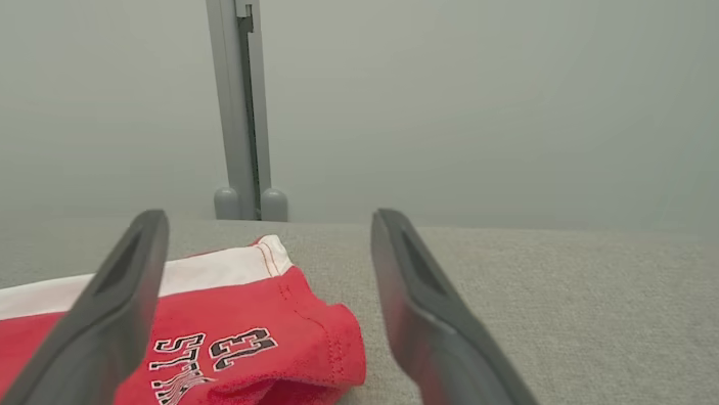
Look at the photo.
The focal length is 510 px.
Depth of the point at (493, 8) from the viewer?
61.2 centimeters.
which of the point at (417, 72) and the point at (498, 304) does the camera see from farther away
The point at (417, 72).
Is the point at (401, 53) in front of the point at (158, 396), as seen from the camera? Return a boolean.
False
Pick the nearer of the point at (86, 352) and the point at (628, 270).
The point at (86, 352).
